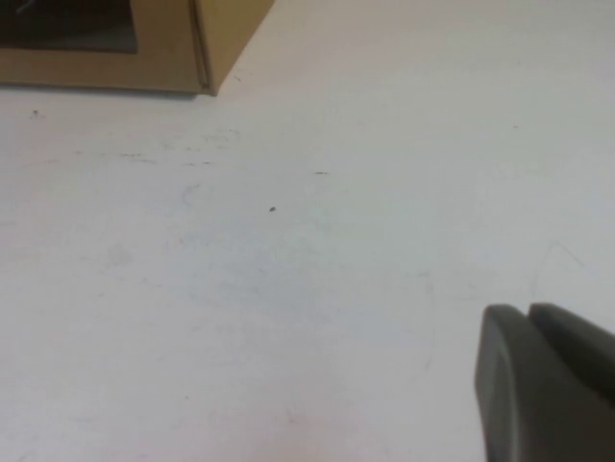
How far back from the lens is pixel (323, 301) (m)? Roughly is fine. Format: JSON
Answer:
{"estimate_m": 0.20}
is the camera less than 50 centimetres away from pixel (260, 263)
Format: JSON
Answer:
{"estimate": true}
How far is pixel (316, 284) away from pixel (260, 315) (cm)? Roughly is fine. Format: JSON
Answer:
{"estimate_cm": 2}
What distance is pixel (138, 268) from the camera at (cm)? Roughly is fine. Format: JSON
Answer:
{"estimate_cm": 21}
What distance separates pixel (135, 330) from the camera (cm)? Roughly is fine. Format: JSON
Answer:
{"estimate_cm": 19}
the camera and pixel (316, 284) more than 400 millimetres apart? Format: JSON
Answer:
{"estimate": false}
